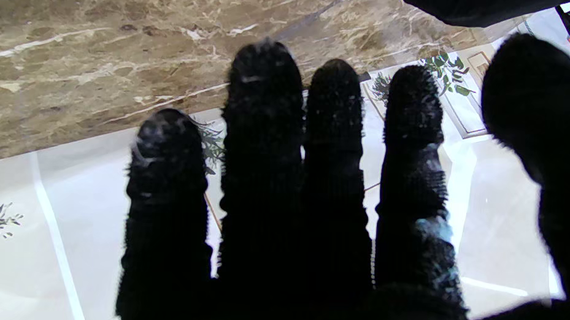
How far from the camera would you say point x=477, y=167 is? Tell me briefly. The scene depth at point x=477, y=167 is 0.660 m.
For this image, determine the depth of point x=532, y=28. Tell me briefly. The photo places point x=532, y=28 at a depth of 0.741 m.
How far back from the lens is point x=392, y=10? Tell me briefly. Point x=392, y=10 appears at a camera distance of 0.407 m.
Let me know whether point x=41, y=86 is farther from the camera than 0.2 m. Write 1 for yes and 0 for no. 1
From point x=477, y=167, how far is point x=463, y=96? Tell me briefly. Point x=477, y=167 and point x=463, y=96 sit about 0.170 m from each other.
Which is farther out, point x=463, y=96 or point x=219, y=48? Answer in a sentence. Of point x=463, y=96 and point x=219, y=48, the one with the larger depth is point x=463, y=96.
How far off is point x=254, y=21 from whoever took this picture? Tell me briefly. The distance between the lens and point x=254, y=21 is 0.330 m.
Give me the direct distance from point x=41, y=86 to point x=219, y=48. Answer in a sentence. The vector from point x=41, y=86 to point x=219, y=48 has a length of 0.165 m.
